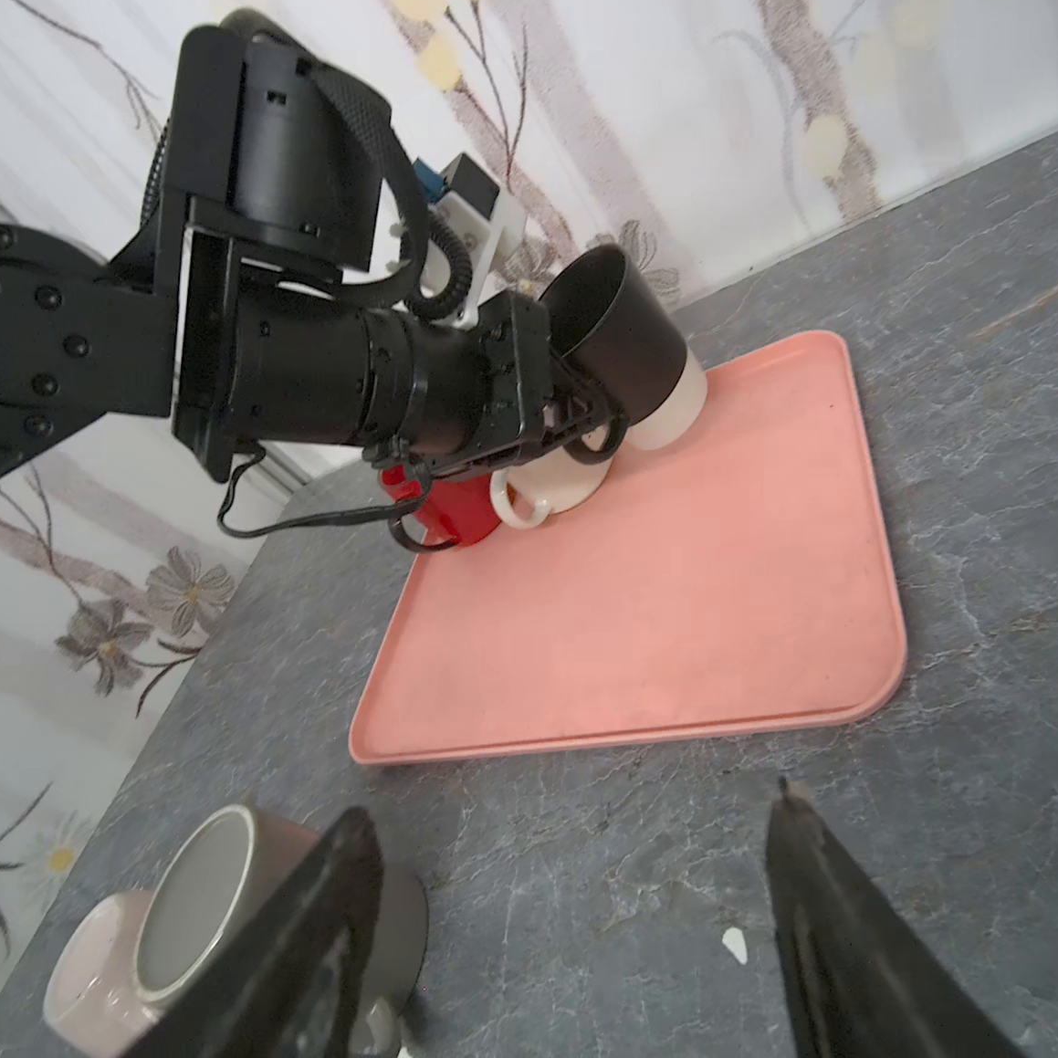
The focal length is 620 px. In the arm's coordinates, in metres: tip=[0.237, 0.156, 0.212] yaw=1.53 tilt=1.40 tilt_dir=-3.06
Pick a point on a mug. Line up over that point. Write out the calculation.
Mug: pixel (614, 333)
Where the gripper would land: below the picture
Gap right in the picture ≈ -0.008 m
Gap up in the picture ≈ 0.281 m
Picture right, in the arm's axes = (cos(yaw), sin(yaw)) = (cos(1.53), sin(1.53)) = (0.041, 0.999)
Picture up, in the arm's axes = (-sin(yaw), cos(yaw)) = (-0.999, 0.041)
Move = gap right · picture right + gap up · picture up = -0.008 · (0.041, 0.999) + 0.281 · (-0.999, 0.041) = (-0.281, 0.004) m
New position = tip + move = (0.237, 0.156) + (-0.281, 0.004) = (-0.044, 0.160) m
Distance to move = √((-0.281)² + 0.004²) = 0.281 m
Already lined up (within 0.02 m)? 0.281 ≥ 0.02, so no
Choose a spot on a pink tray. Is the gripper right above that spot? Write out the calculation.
Pink tray: pixel (687, 611)
Where the gripper would land: below the picture
Gap right in the picture ≈ -0.045 m
Gap up in the picture ≈ 0.197 m
Picture right, in the arm's axes = (cos(yaw), sin(yaw)) = (cos(1.53), sin(1.53)) = (0.041, 0.999)
Picture up, in the arm's axes = (-sin(yaw), cos(yaw)) = (-0.999, 0.041)
Move = gap right · picture right + gap up · picture up = -0.045 · (0.041, 0.999) + 0.197 · (-0.999, 0.041) = (-0.199, -0.037) m
New position = tip + move = (0.237, 0.156) + (-0.199, -0.037) = (0.038, 0.119) m
Distance to move = √((-0.199)² + (-0.037)²) = 0.202 m
Lined up (within 0.02 m)? 0.202 ≥ 0.02, so no
